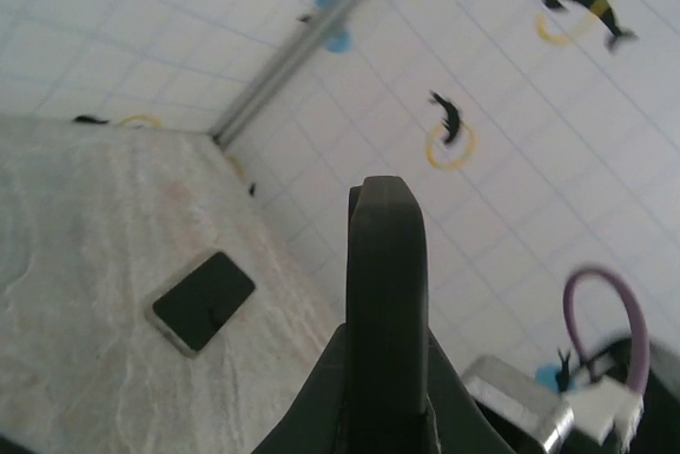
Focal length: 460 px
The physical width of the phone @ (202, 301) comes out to 7 cm.
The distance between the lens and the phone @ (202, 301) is 52 cm.
